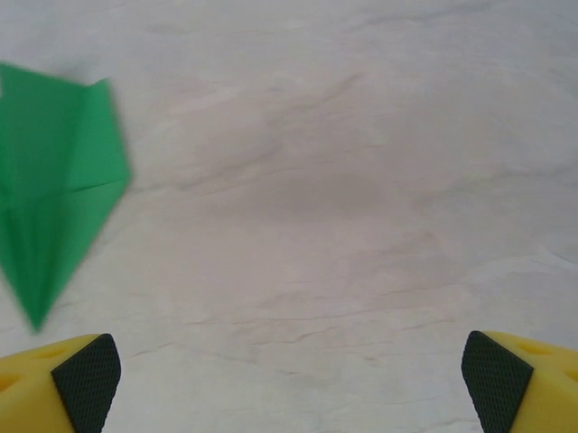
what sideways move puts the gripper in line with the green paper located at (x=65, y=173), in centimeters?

17.7 cm left

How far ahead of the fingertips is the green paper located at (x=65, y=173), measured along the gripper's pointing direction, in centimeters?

About 19.8 cm

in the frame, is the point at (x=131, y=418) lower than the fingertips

Yes

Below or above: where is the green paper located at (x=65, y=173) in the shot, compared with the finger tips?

Above

